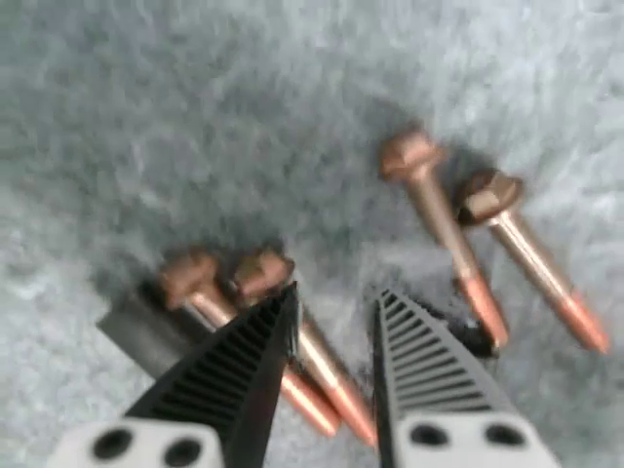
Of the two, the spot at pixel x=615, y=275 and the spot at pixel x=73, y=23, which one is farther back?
the spot at pixel x=615, y=275
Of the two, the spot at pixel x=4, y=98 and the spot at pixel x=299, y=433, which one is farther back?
the spot at pixel x=299, y=433
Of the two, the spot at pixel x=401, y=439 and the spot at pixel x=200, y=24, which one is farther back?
the spot at pixel x=200, y=24
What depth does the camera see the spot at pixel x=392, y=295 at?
12.0 cm
